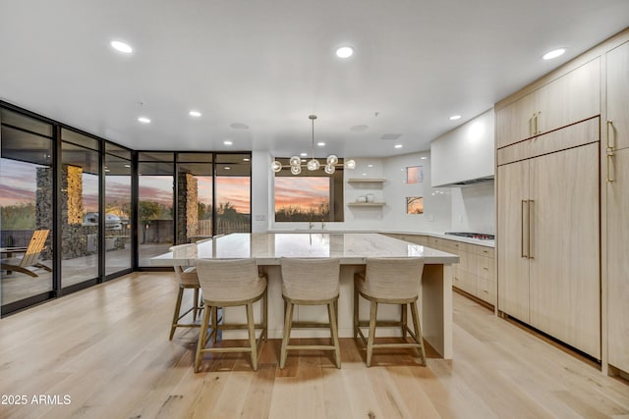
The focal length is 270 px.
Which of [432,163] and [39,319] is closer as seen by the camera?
[39,319]

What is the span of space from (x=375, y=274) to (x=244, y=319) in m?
1.37

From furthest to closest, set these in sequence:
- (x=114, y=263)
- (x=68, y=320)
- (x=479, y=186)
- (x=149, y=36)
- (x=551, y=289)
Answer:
(x=114, y=263)
(x=479, y=186)
(x=68, y=320)
(x=551, y=289)
(x=149, y=36)

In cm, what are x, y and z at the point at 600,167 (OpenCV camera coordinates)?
(230, -34, 218)

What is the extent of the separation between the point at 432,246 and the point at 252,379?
3901 mm

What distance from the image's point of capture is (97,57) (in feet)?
7.49

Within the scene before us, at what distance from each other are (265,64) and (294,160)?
146cm

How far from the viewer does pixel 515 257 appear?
3.02 m

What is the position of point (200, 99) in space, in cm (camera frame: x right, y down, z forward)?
(-134, -129, 316)

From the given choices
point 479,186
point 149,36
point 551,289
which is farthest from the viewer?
point 479,186

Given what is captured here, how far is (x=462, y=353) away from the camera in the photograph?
2.42 metres

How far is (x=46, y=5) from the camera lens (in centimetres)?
170

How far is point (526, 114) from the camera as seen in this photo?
2.89 m

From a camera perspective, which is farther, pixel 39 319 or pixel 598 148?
pixel 39 319

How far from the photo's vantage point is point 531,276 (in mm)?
2816

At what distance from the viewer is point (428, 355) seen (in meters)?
2.38

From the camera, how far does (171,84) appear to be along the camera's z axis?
9.12ft

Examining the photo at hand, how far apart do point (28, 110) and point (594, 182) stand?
20.4 feet

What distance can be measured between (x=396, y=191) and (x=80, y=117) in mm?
5831

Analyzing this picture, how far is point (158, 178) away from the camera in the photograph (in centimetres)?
586

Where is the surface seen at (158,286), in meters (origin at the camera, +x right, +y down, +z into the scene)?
(-2.69, 1.33, 4.68)

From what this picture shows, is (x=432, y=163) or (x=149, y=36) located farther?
(x=432, y=163)

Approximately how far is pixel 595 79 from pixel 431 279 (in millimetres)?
2113
